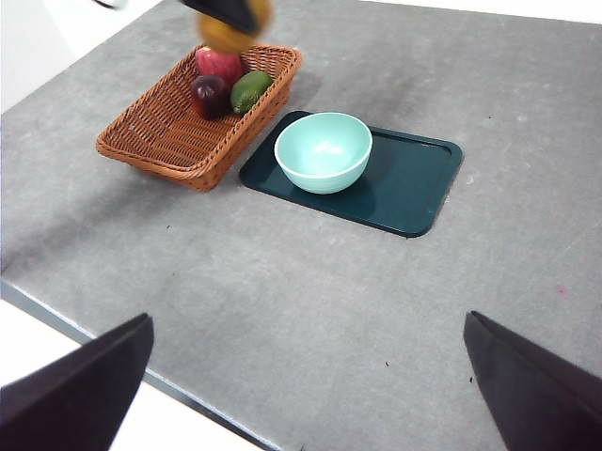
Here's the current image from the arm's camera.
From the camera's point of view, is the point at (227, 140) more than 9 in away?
yes
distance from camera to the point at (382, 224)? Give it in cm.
It's roughly 50.0 cm from the lens.
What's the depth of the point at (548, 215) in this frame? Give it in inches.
18.8 in from the camera.
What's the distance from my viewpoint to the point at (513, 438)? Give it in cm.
It's 9.9 cm away.
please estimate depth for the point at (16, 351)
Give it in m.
Looks like 0.464 m.
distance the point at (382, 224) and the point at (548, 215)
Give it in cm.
Looks like 18.4 cm.
